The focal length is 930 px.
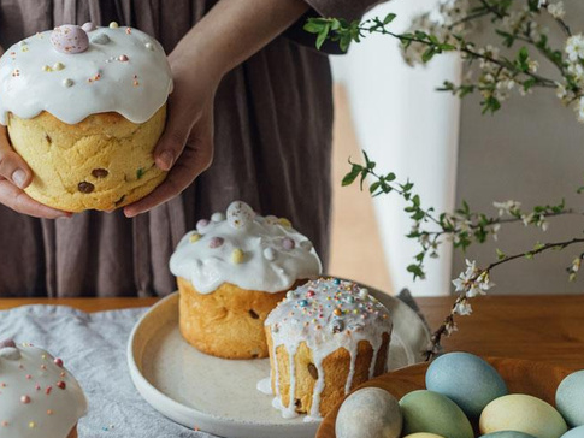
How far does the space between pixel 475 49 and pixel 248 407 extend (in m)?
0.61

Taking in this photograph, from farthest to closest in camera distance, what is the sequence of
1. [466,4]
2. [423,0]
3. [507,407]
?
[423,0] > [466,4] > [507,407]

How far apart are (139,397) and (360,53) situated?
115 inches

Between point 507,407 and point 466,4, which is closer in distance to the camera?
point 507,407

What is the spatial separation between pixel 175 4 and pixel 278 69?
18cm

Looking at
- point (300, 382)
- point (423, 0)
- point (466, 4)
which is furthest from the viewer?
point (423, 0)

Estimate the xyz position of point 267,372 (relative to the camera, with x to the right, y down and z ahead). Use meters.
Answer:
(-0.03, 0.19, 1.19)

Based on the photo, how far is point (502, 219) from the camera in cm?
147

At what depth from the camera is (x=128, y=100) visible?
95 centimetres

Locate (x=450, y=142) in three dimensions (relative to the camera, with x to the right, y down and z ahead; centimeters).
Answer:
(25, -12, 148)

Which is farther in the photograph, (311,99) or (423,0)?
(423,0)

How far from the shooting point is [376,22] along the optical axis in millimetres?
1063

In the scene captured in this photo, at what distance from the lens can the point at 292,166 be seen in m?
1.40

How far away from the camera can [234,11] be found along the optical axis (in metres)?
1.16

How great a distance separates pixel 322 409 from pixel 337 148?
296 centimetres

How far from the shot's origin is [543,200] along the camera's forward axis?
1447 mm

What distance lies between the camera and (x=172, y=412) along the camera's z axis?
107 centimetres

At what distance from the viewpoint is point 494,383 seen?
0.95 metres

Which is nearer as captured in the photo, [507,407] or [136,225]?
[507,407]

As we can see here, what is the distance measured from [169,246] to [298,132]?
25cm

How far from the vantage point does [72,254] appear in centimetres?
135

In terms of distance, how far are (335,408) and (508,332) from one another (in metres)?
0.45

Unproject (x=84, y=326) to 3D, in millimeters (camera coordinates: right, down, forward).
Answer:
(-279, 145, 1261)
